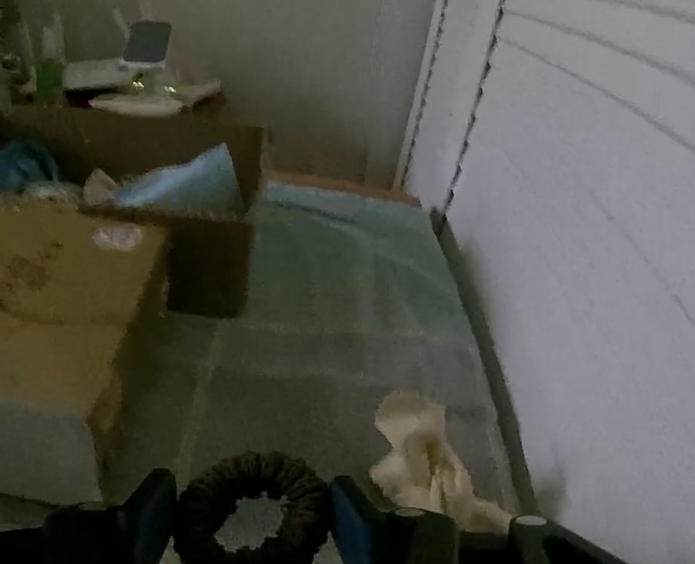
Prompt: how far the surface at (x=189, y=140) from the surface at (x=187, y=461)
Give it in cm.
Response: 24.0 centimetres

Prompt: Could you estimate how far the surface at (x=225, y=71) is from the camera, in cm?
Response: 92.0 centimetres

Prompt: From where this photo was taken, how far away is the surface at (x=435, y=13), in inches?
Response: 33.0 inches

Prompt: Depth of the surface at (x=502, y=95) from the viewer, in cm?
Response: 40.3 centimetres

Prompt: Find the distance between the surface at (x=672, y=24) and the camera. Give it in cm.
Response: 19.1 centimetres

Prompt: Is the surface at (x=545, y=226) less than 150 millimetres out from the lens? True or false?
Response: false

